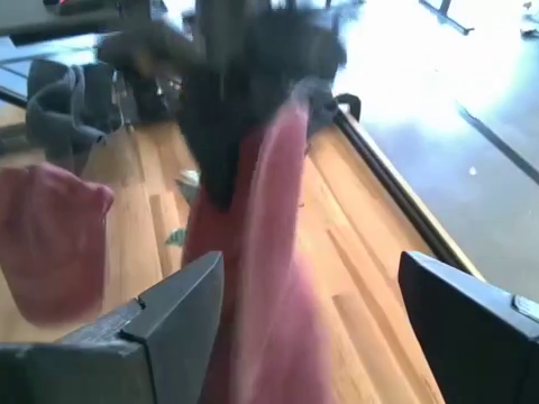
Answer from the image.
Quick check: width of the dark red fabric located at <28, 213>? about 16.4 centimetres
How far away from the viewer does the dark red fabric located at <28, 213> sit? about 44.9 centimetres
